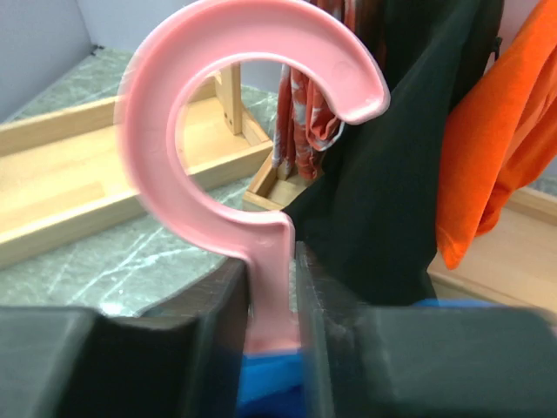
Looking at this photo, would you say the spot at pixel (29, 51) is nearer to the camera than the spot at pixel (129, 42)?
Yep
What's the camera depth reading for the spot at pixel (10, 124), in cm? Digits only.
55
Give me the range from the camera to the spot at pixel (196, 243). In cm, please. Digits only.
11
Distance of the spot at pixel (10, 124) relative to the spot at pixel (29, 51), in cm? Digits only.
23
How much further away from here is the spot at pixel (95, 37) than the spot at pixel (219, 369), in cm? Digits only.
73
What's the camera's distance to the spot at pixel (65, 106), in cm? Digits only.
66
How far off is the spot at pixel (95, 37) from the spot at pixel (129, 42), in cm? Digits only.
10
